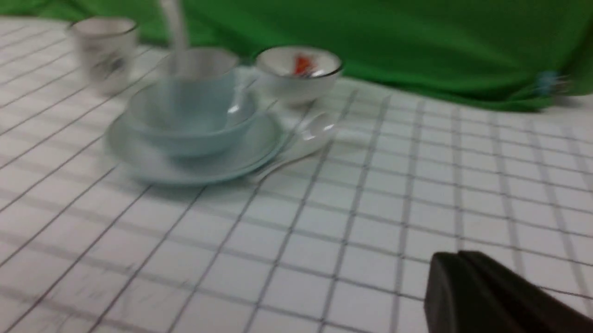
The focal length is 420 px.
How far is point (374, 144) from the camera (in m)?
0.488
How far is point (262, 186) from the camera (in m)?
0.408
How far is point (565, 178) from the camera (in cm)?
45.9
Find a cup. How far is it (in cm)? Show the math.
Pixel: (104, 35)
Edge pixels: (80, 62), (136, 44)
Size in pixels = sqrt((136 - 80)**2 + (62 - 44)**2) = 59 px
Real size ~ 7.0 cm
Depth = focal length * real size / size in pixels = 420 * 7.0 / 59 = 49.8 cm
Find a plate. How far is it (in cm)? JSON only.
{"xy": [157, 168], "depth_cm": 40.2}
